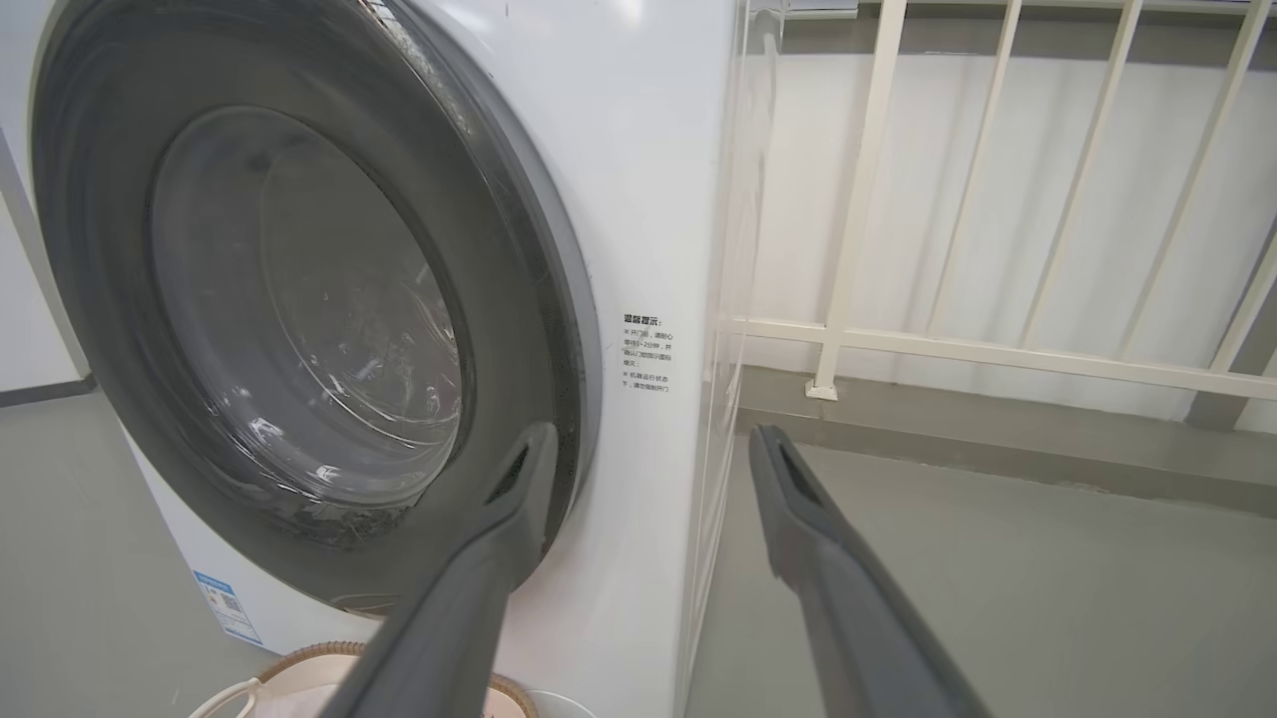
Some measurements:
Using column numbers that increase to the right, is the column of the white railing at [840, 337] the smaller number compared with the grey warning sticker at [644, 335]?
no
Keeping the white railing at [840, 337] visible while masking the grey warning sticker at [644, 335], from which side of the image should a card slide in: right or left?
left
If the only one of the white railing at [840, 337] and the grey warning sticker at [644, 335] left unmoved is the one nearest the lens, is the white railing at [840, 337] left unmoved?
no
